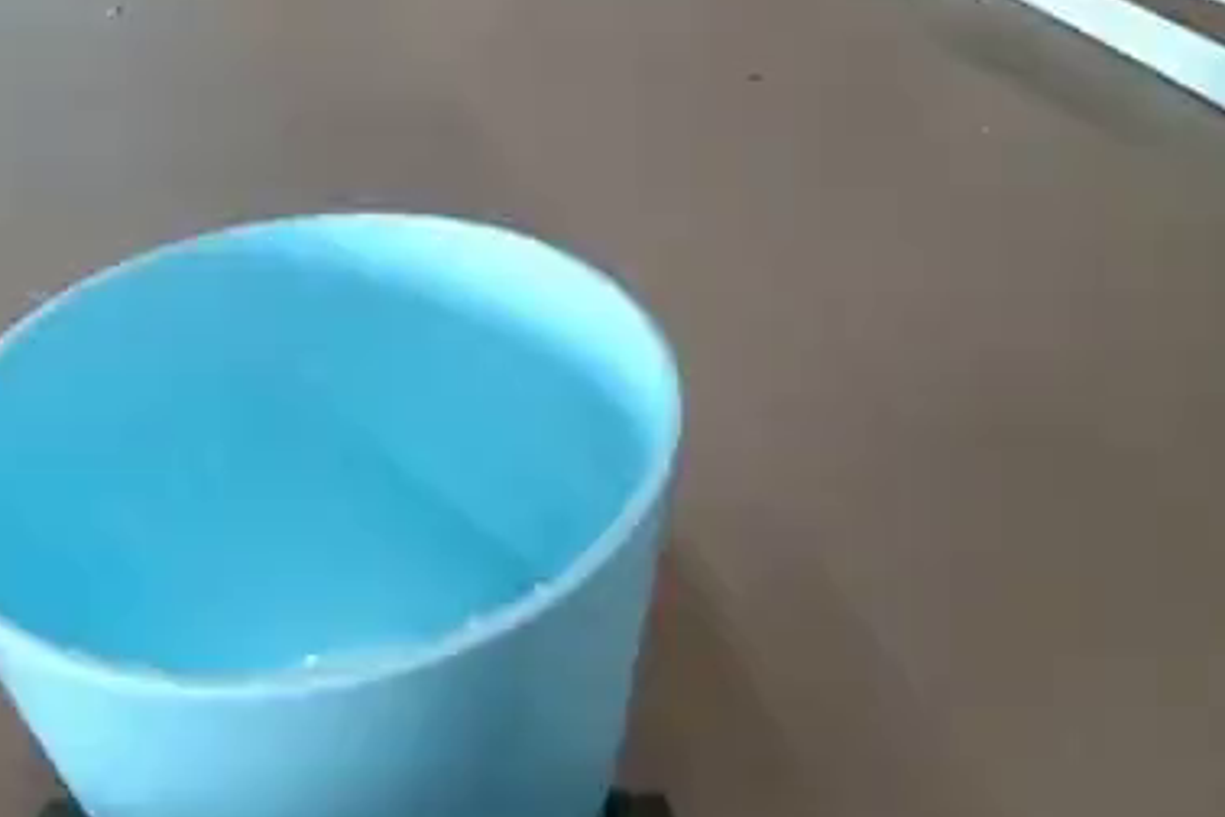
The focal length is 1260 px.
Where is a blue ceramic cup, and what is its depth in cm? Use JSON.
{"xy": [290, 510], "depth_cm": 17.2}
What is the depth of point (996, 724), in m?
0.19
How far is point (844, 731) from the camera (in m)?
0.19
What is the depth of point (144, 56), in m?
0.45
